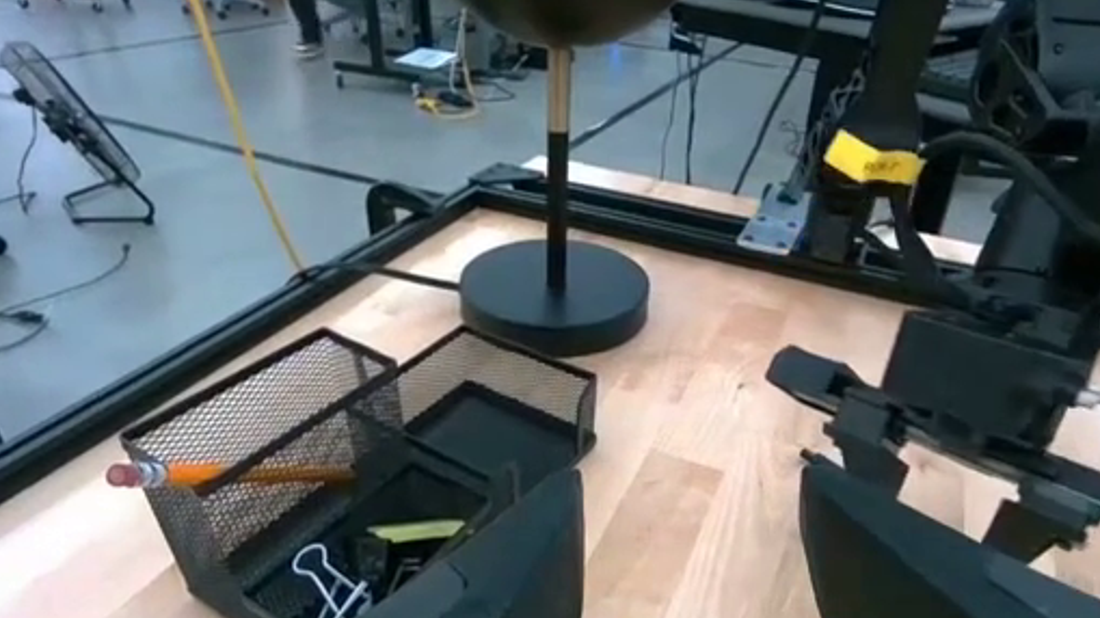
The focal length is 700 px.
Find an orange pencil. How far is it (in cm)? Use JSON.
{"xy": [145, 472], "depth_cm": 22.6}
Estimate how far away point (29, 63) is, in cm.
249.2
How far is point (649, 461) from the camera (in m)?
0.434
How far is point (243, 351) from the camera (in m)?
0.496
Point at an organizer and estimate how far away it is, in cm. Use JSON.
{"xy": [437, 461], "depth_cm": 35.4}
